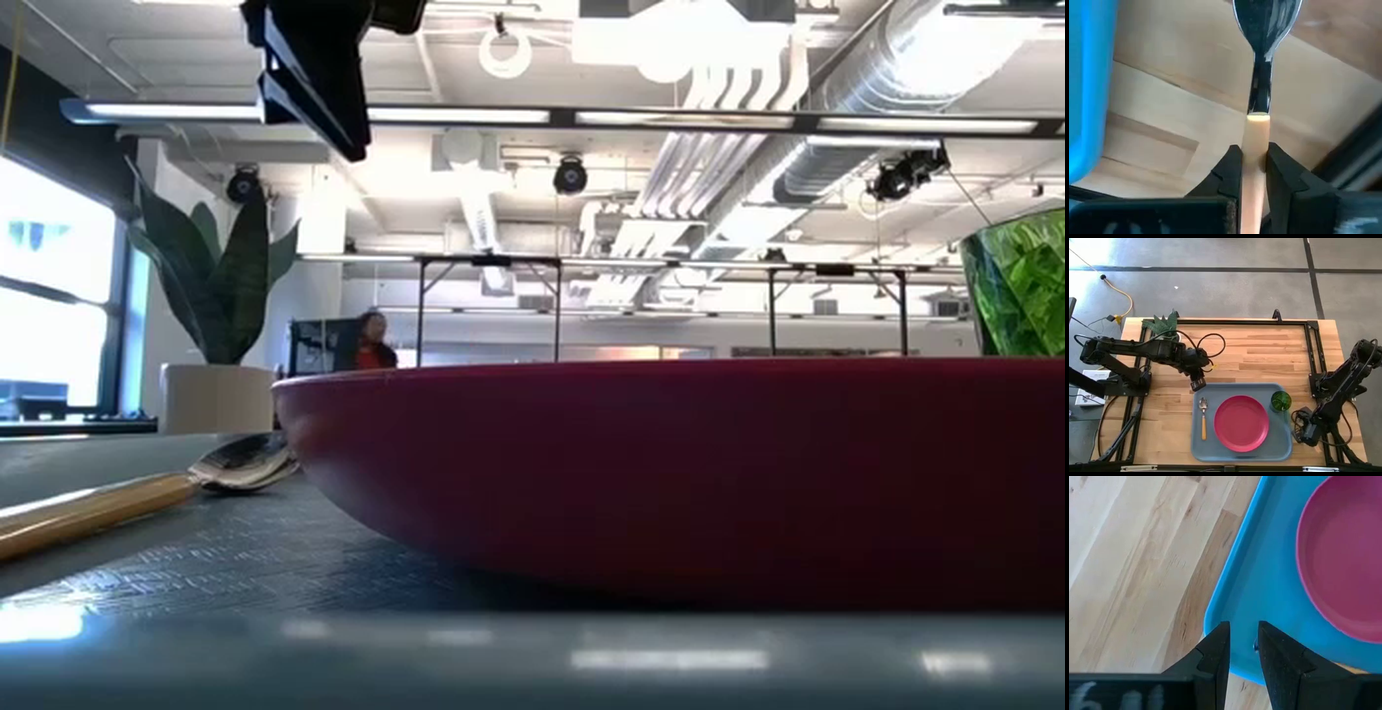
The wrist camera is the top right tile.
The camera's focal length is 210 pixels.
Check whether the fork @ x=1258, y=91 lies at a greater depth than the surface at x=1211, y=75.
nope
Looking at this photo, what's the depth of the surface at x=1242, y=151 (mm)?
roughly 97mm
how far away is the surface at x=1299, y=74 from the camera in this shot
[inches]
roughly 4.8in
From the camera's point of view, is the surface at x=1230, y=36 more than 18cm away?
nope
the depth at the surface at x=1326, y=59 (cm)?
roughly 11.6cm
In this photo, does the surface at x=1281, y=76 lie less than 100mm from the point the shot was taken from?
nope
